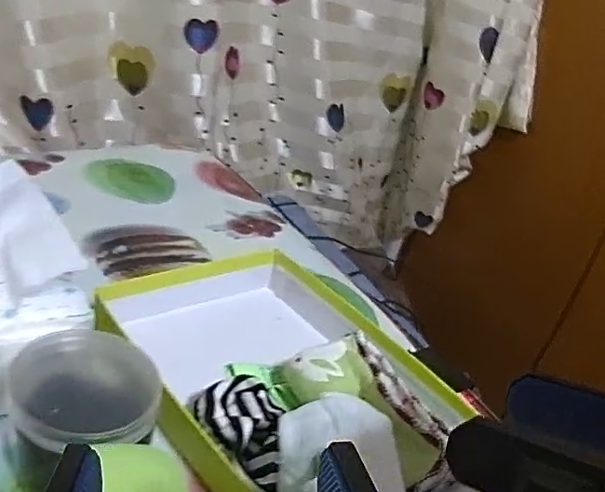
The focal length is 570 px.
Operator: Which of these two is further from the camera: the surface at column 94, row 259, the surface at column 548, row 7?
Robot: the surface at column 548, row 7
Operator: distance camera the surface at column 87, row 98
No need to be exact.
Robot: 70cm
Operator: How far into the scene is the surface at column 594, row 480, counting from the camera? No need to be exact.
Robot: 12cm
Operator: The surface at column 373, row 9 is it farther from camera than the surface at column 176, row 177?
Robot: yes
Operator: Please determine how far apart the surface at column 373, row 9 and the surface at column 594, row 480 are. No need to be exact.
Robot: 88cm
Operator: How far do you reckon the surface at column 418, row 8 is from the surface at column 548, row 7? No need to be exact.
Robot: 26cm
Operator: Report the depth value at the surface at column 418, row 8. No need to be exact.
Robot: 93cm
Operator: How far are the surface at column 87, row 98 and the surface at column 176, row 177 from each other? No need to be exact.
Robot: 23cm
